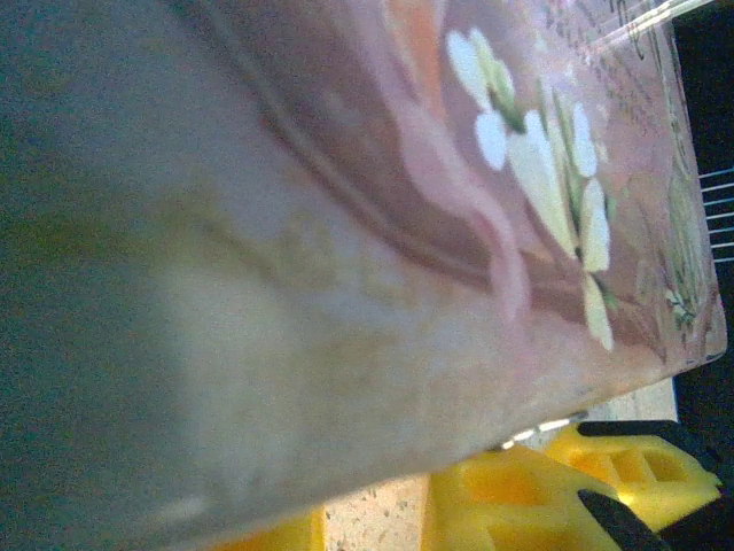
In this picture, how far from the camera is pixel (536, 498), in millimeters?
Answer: Roughly 61 mm
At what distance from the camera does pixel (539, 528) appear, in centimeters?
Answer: Roughly 6 cm
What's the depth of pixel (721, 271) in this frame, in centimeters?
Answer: Roughly 54 cm
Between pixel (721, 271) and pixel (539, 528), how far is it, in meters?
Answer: Roughly 0.64 m
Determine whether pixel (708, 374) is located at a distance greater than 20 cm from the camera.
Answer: Yes
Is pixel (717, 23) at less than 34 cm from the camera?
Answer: No
